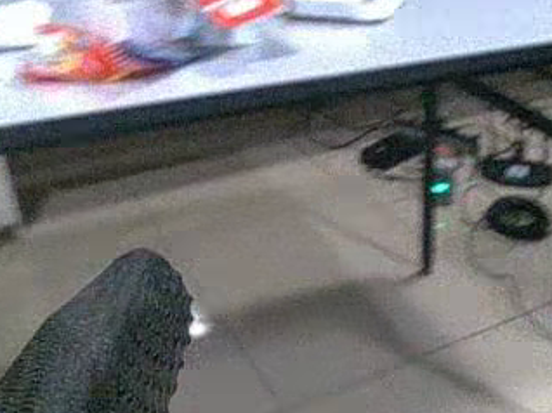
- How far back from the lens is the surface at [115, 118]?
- The surface at [115, 118] sits 533 millimetres from the camera.
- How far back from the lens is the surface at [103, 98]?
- The surface at [103, 98] sits 556 millimetres from the camera.
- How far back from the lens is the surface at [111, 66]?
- The surface at [111, 66] sits 569 millimetres from the camera.
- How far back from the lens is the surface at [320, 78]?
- The surface at [320, 78] sits 574 millimetres from the camera.
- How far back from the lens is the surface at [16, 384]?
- The surface at [16, 384] sits 70 millimetres from the camera.
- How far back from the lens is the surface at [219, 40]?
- The surface at [219, 40] sits 634 millimetres from the camera.
